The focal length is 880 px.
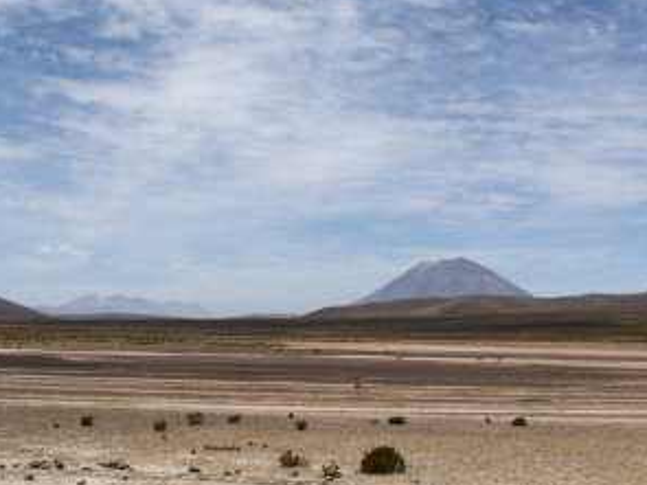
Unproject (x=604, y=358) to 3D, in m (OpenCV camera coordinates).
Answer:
(21.36, 9.04, 70.37)

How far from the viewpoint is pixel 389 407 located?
31.8 m

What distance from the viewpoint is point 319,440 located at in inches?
880

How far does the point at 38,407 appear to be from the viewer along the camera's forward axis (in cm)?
2775

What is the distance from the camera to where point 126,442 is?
20.8 m

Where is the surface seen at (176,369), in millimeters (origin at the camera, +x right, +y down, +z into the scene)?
(-8215, 7134, 48246)

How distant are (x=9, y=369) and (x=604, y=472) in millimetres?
35035

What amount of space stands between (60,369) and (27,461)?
98.9 feet

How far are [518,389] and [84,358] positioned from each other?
28862 mm

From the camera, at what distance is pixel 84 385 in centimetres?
3728

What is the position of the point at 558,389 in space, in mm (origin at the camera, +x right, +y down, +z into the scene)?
(10710, 6842, 41970)

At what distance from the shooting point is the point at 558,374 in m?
52.5

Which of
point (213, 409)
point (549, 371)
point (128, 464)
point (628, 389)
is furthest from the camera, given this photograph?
point (549, 371)

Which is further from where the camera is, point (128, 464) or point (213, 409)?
point (213, 409)

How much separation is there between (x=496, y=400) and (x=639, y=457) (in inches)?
611

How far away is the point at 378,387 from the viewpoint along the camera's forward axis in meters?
40.8

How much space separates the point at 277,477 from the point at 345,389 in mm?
22308

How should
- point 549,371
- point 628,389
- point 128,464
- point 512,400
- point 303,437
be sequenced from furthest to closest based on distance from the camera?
point 549,371, point 628,389, point 512,400, point 303,437, point 128,464

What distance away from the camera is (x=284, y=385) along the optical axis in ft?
133

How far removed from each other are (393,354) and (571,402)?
36151 mm

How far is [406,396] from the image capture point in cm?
3663

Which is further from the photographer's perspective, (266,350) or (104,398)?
(266,350)

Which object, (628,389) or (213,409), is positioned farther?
(628,389)
